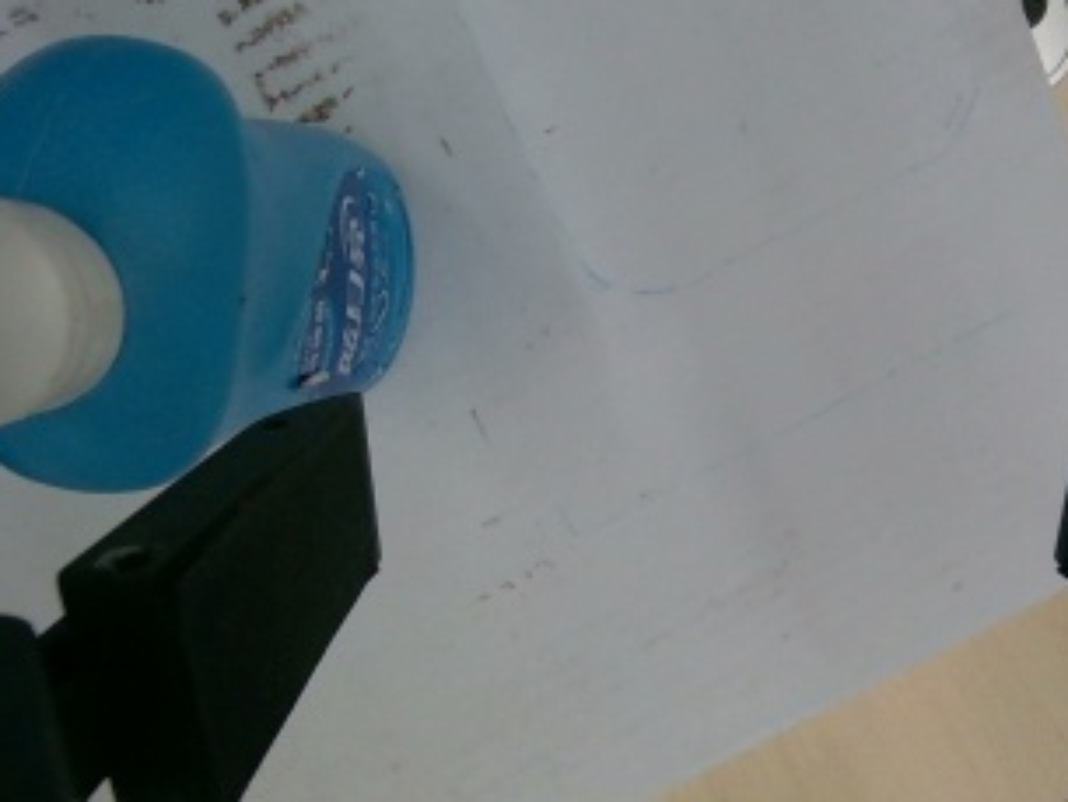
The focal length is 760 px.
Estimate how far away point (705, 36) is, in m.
0.289
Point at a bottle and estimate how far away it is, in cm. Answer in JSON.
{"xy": [159, 243], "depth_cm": 12.3}
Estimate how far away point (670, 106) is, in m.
0.291
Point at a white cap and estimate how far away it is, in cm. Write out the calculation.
Pixel: (12, 278)
Edge pixels: (14, 204), (14, 418)
Size in pixels = 418 − 204 = 214 px
Physical size ≈ 3.0 cm
Distance = focal length × physical size / size in pixels = 760 × 3.0 / 214 = 10.7 cm
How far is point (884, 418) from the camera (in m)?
0.316
